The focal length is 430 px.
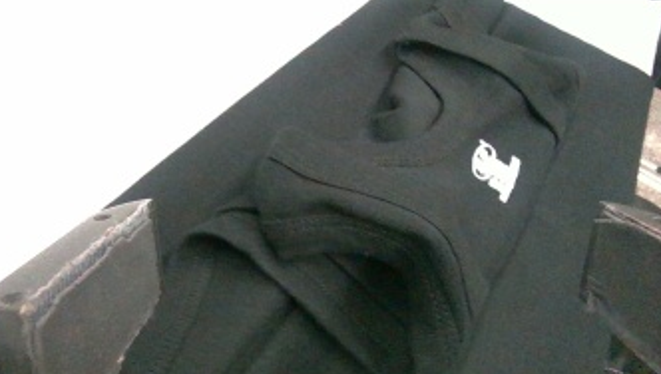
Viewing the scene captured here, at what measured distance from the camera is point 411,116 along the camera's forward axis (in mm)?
205

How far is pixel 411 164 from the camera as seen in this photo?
18.1 cm

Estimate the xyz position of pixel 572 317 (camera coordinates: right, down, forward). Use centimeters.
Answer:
(11.0, 5.9, 19.5)

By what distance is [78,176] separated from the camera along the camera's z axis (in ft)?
0.612

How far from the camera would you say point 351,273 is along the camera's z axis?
6.75 inches

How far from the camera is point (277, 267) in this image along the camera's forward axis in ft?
0.537

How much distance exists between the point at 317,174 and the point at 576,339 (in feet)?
0.453

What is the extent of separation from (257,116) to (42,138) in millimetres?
97

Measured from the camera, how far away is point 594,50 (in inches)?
12.78

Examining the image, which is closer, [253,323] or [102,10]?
[253,323]

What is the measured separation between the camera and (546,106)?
0.774 ft

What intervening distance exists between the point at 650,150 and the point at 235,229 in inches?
59.44

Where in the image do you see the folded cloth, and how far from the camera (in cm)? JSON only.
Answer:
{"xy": [389, 225], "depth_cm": 14.5}

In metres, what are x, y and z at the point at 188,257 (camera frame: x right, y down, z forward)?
(-0.055, 0.028, 0.168)

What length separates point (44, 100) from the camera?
20.5 centimetres

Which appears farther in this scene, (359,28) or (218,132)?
(359,28)

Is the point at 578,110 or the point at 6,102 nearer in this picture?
the point at 6,102

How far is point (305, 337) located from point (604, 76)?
0.938ft
